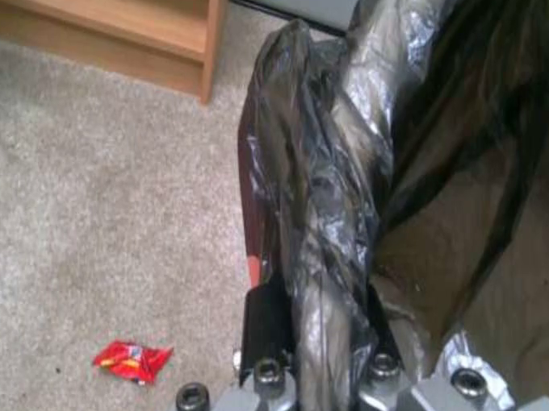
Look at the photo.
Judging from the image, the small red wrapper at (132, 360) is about 7 cm long.
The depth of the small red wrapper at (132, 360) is 43 cm.
